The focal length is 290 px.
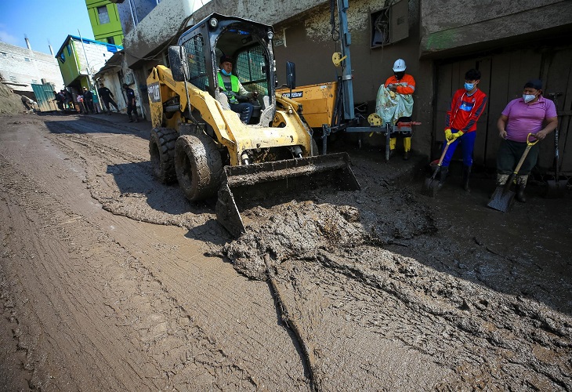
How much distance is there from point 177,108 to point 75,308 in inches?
133

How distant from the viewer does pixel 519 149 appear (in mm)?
4203

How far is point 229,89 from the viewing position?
4719 millimetres

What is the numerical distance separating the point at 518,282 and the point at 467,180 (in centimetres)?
264

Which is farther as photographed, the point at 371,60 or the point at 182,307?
the point at 371,60

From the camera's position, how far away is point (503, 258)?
9.75 feet

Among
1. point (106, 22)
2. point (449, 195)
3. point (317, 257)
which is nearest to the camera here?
point (317, 257)

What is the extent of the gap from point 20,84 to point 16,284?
31.6m

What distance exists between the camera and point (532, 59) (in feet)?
14.8

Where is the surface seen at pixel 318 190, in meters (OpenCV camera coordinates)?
(0.44, -0.07, 3.89)

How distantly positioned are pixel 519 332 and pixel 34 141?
36.1 ft

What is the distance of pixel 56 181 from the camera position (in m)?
5.32

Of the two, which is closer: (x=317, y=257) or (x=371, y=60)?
(x=317, y=257)

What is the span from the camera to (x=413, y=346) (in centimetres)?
192

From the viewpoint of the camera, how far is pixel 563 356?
6.01ft

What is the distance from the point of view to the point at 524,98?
3959 millimetres

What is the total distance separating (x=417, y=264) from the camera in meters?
2.76

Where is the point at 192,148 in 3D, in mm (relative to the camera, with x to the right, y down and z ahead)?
(-1204, -609, 3703)

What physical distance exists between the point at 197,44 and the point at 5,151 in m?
6.40

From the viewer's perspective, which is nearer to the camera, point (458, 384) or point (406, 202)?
point (458, 384)

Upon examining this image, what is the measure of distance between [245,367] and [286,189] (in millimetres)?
2292

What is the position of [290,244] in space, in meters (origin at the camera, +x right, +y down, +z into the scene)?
(0.04, 0.49, 2.91)

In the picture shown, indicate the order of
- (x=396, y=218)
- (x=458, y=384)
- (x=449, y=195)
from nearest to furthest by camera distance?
(x=458, y=384) < (x=396, y=218) < (x=449, y=195)
